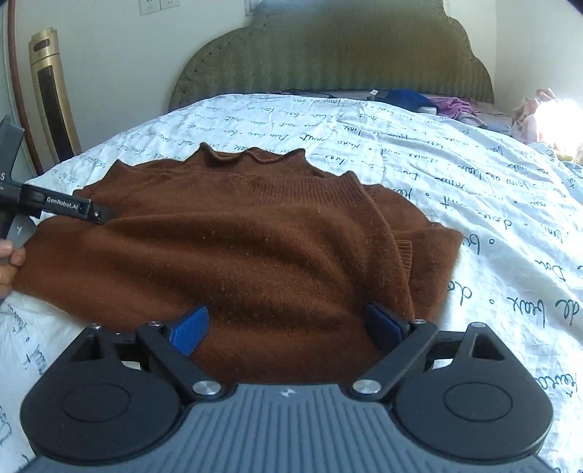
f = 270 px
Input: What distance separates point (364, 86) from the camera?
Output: Approximately 1.178m.
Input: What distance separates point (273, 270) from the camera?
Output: Approximately 0.182m.
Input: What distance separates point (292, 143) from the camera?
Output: Approximately 0.419m.
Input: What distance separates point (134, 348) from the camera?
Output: Approximately 0.081m.
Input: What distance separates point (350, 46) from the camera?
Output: Approximately 1.027m.
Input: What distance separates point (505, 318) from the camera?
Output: Approximately 0.145m.
